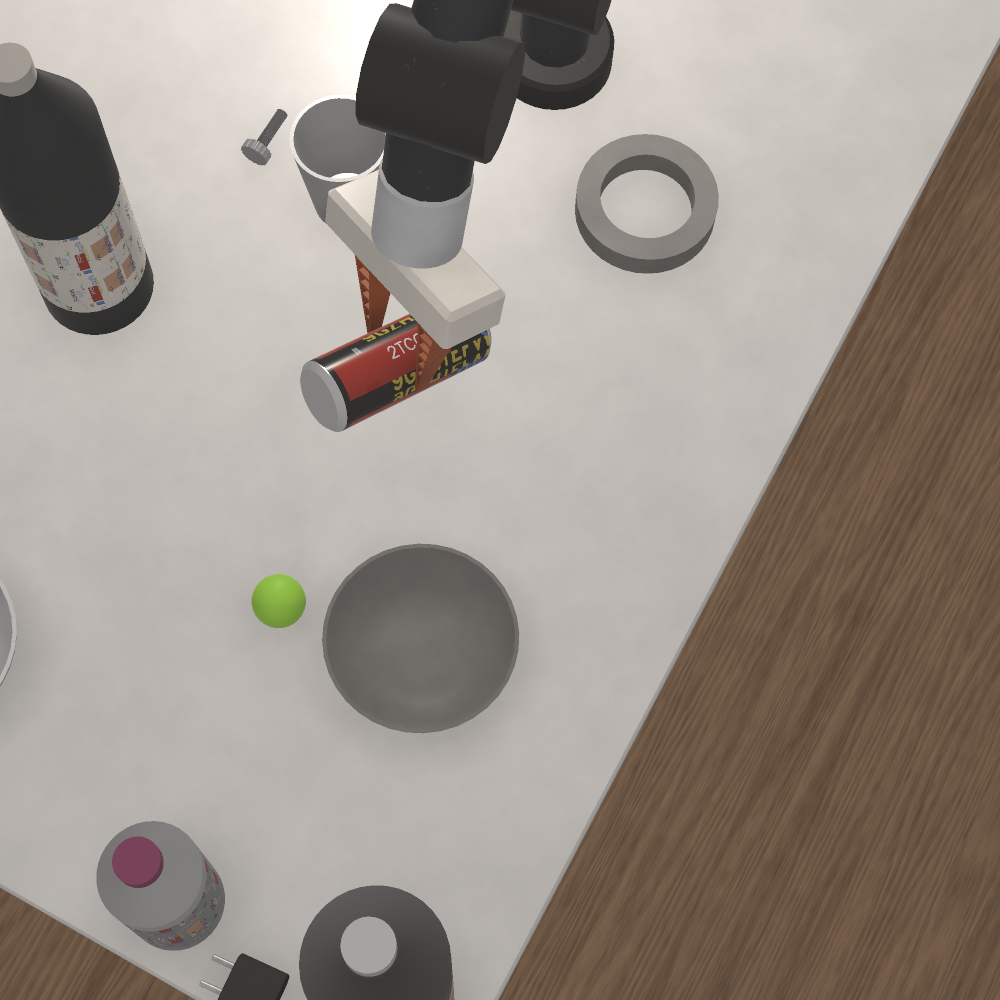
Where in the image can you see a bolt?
[260,146]

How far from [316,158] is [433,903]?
0.589m

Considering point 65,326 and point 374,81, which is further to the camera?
point 65,326

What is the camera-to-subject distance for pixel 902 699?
2.074m

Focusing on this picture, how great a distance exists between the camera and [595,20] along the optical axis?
1.432m

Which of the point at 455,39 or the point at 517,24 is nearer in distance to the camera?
the point at 455,39

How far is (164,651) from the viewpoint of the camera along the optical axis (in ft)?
4.537

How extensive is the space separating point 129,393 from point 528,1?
1.417ft

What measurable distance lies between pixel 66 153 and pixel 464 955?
613 mm

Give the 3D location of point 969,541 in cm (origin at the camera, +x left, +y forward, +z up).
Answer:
(-53.7, 214.1, -4.7)

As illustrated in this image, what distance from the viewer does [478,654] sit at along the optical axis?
1.379m

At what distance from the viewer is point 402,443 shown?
144.4 cm

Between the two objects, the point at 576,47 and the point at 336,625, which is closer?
the point at 336,625

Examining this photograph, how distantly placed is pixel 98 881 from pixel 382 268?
1.433 ft

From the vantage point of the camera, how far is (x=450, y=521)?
1422mm

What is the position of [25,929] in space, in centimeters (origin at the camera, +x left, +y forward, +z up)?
(50.0, 197.2, -45.3)

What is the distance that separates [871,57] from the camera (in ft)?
5.160

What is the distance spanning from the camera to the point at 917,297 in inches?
88.52
